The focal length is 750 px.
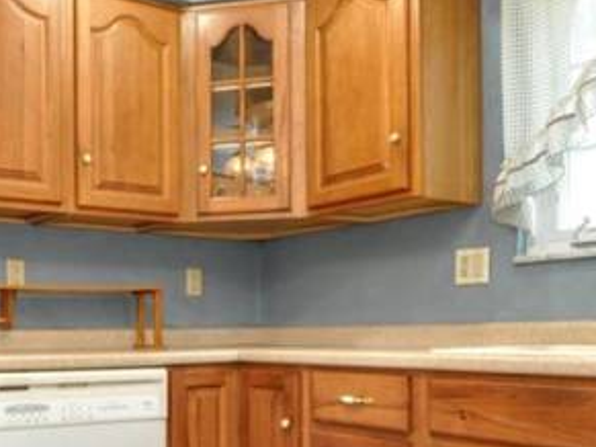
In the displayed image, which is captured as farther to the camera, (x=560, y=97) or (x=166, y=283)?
(x=166, y=283)

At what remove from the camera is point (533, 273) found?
8.23ft

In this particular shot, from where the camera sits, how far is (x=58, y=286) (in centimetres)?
261

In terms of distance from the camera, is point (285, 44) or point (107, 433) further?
point (285, 44)

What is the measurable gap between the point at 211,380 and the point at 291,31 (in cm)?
128

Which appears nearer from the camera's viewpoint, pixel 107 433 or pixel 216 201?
pixel 107 433

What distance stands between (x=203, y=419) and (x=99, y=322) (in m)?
0.67

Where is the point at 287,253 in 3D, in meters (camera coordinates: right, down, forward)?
(-0.06, 0.14, 3.26)

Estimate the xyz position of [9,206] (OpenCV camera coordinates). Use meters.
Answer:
(-0.94, -0.06, 2.34)

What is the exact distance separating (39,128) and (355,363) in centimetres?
126

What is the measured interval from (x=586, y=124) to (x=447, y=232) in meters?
0.51

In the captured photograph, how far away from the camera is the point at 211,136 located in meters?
2.85

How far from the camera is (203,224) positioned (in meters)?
2.87

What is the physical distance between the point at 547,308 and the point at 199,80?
4.59 feet

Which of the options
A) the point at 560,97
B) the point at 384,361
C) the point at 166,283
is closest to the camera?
the point at 384,361

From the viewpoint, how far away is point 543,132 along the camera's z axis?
7.96 ft

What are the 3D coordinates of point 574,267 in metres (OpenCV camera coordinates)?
(0.76, 0.15, 2.42)

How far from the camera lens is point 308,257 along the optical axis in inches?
125

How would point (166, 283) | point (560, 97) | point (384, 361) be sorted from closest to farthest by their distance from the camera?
1. point (384, 361)
2. point (560, 97)
3. point (166, 283)

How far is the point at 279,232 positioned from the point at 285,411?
101cm

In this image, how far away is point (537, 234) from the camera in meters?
2.54

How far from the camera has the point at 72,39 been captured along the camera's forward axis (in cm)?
255

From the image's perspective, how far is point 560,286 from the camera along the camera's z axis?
244 centimetres
